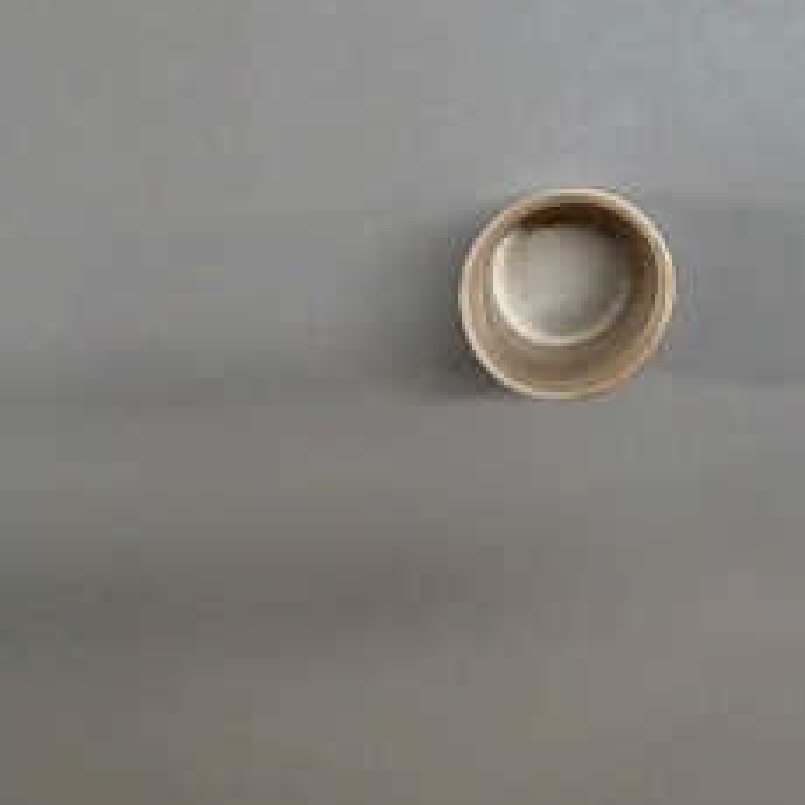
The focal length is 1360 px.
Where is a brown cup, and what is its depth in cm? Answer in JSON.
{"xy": [572, 274], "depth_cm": 62.9}
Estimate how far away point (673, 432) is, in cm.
64.5
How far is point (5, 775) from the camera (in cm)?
67.7
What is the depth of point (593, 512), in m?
0.652
